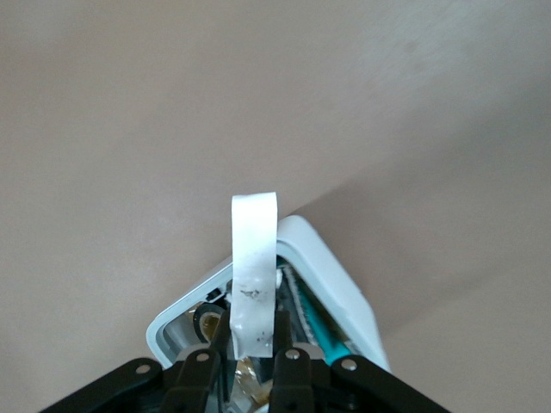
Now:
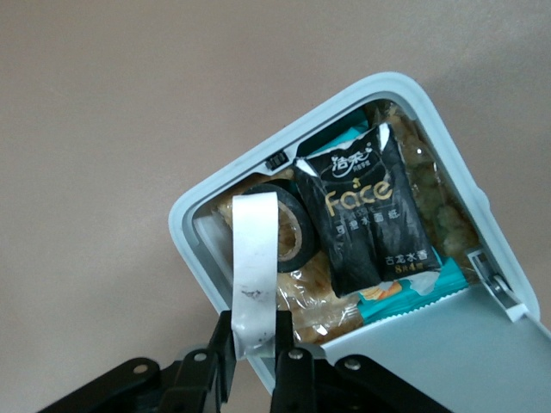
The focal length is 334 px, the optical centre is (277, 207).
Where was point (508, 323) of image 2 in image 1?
hidden
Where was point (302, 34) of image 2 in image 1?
[235, 159]
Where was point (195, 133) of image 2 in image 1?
[163, 236]
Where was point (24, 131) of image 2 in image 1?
[22, 240]
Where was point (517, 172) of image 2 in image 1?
[406, 251]
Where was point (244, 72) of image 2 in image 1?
[195, 189]
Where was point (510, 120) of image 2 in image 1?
[395, 215]
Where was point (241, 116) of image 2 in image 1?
[197, 221]
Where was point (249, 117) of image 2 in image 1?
[203, 222]
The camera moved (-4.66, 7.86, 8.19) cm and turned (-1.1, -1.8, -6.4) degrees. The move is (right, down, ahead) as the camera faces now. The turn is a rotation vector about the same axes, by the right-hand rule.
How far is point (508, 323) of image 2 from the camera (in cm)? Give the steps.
In image 1: hidden, so can't triangulate
Depth by eye: about 15.7 cm
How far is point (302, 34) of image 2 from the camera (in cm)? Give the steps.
In image 1: (235, 159)
Lens distortion: small
Without the rotation = (235, 159) rotated by (1.1, 1.8, 6.4) degrees = (251, 149)
Shift in y = 149 - 34 = 115 px
Pixels from centre = 149 - 207 = -58 px
Depth = (focal length * move down - pixels from centre * move ahead) / shift = (334 * 7.86 - (-58) * 8.19) / 115 = (2625.24 - (-475.02)) / 115 = 3100.26 / 115 = 27.0 cm
